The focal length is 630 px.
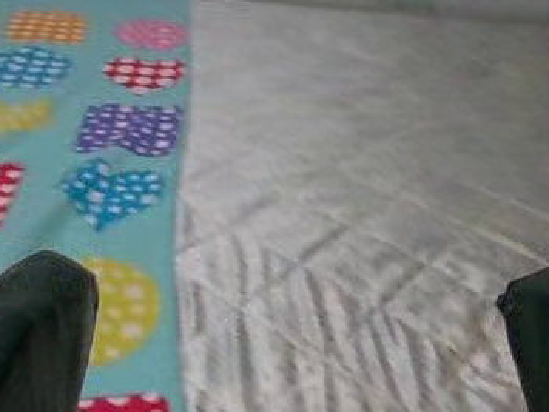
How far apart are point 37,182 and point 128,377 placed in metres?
0.303

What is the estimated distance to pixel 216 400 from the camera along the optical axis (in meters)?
0.492

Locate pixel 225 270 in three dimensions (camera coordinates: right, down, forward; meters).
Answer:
(-0.048, 0.065, 0.625)

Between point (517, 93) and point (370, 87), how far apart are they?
0.851 feet

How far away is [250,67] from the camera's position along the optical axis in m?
1.053

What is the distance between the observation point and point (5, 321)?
0.070 m

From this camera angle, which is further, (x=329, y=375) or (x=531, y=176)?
(x=531, y=176)

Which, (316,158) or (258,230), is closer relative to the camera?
(258,230)

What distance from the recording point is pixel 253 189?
0.754 m

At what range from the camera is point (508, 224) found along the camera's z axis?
756 millimetres

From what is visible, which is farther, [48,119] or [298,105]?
[298,105]

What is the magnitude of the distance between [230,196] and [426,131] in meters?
0.349

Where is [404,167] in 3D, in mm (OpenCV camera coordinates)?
(171, -49, 841)

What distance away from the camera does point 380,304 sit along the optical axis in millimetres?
612

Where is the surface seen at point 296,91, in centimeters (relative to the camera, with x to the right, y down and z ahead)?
(3.4, -17.5, 99.6)

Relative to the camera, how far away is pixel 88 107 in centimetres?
86.2

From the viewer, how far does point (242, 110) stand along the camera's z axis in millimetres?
919

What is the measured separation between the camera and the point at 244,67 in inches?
41.35

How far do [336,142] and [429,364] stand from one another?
39.7cm

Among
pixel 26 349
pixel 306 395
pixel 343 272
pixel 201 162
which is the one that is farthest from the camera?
pixel 201 162

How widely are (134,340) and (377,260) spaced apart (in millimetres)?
274

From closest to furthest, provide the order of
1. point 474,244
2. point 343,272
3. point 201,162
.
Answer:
point 343,272, point 474,244, point 201,162

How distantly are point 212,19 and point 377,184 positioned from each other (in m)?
0.583
